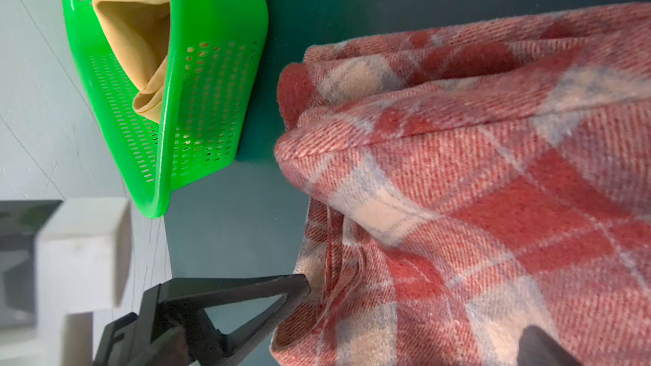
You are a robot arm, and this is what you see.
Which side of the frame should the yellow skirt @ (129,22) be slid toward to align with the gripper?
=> right
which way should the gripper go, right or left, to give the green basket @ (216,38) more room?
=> right
